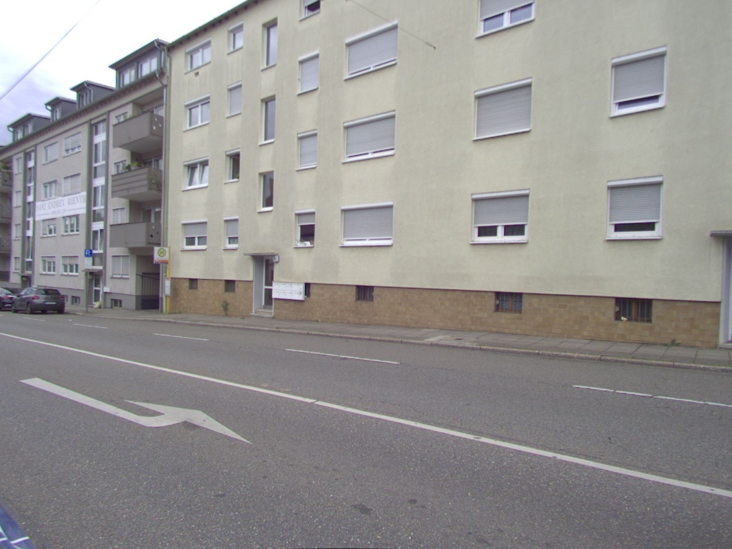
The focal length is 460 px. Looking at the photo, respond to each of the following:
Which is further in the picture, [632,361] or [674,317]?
[674,317]

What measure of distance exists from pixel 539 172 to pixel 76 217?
101 feet

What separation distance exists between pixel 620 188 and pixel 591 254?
5.41 feet

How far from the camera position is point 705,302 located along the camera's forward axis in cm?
1019

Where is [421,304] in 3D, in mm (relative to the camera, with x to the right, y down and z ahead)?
(1714, 901, 14277)

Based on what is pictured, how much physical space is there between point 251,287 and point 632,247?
1380 centimetres

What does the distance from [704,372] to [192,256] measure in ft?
65.1

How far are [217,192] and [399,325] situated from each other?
11146mm

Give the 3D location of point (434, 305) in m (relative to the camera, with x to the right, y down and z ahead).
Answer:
(2.08, 0.93, 13.99)

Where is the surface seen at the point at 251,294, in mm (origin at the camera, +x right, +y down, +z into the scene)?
(-4844, 819, 19117)

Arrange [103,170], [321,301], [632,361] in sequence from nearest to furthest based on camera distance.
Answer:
[632,361], [321,301], [103,170]

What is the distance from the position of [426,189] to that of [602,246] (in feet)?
16.9

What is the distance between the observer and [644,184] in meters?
10.9

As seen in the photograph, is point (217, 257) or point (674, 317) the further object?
point (217, 257)

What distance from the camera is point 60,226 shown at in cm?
3186

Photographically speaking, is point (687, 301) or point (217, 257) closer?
point (687, 301)

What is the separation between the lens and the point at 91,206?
95.4ft

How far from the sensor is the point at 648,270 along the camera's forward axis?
10760 millimetres

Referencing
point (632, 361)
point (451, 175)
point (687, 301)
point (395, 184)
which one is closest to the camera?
point (632, 361)

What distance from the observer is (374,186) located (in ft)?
50.3

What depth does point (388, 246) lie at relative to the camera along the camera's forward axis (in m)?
14.9

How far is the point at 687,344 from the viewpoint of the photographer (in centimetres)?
1032

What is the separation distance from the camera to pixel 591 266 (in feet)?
37.6
